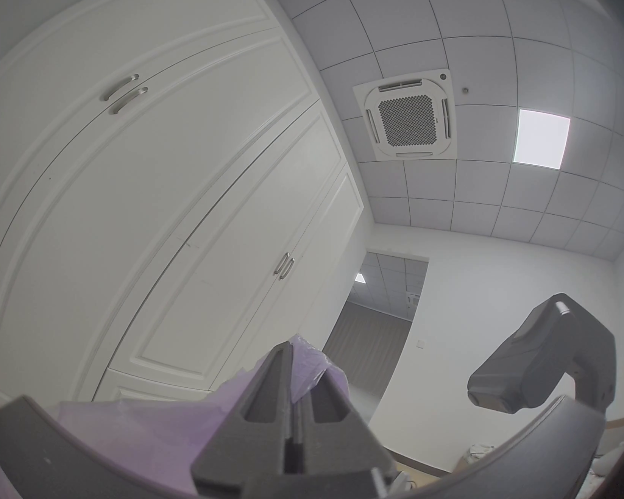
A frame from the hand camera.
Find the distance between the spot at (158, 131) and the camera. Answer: 0.355 metres
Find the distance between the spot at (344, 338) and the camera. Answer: 5.143 metres
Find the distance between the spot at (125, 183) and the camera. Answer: 0.326 metres
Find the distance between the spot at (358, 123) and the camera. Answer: 1.882 metres
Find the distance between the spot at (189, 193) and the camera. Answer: 0.464 metres
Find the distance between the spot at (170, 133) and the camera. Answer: 0.382 metres
